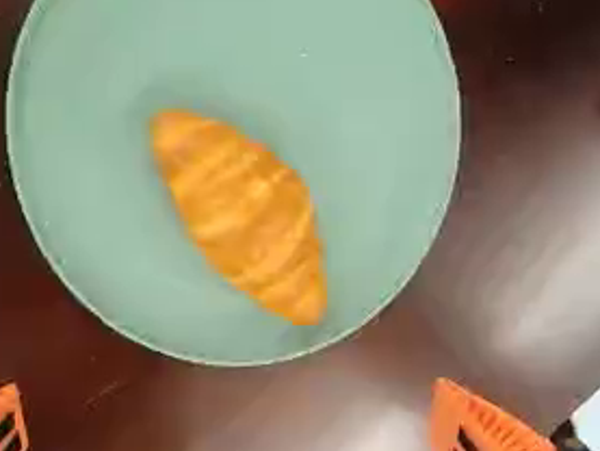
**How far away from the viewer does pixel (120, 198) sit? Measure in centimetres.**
28.0

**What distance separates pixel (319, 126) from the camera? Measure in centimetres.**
31.5

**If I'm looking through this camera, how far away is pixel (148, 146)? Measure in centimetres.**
28.4

